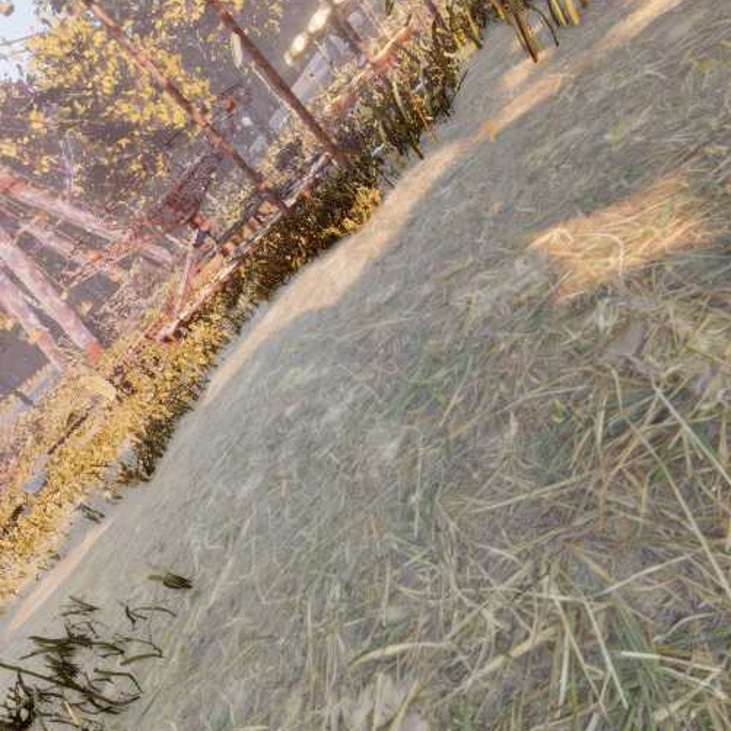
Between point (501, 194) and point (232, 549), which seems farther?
point (501, 194)

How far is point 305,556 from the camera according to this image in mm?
2432

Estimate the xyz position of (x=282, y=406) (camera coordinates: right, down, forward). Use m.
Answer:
(-0.75, 0.39, 4.32)

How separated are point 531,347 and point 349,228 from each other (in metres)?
4.84

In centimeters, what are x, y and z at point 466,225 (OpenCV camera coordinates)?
(89, -121, 411)

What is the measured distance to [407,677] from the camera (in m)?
1.54

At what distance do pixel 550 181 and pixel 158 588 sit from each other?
13.9ft

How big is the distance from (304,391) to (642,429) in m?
3.01

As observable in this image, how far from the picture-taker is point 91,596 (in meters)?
4.72

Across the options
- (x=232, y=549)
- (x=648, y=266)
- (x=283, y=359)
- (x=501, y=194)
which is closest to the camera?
(x=648, y=266)

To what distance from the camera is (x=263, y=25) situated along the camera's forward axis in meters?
75.1

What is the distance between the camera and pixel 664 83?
328 cm

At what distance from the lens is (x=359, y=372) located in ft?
11.7

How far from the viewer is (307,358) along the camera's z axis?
15.7 ft

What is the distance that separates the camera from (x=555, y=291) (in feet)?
8.09

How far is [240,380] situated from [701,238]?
5.39 meters

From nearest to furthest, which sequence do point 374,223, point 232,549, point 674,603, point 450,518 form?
point 674,603
point 450,518
point 232,549
point 374,223

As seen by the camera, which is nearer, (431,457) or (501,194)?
(431,457)

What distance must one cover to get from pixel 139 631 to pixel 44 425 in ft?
144

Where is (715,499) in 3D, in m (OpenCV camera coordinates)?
(1.00, 0.38, 1.24)

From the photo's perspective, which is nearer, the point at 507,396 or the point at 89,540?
the point at 507,396

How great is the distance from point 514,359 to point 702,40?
2996mm

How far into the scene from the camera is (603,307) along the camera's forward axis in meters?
2.11
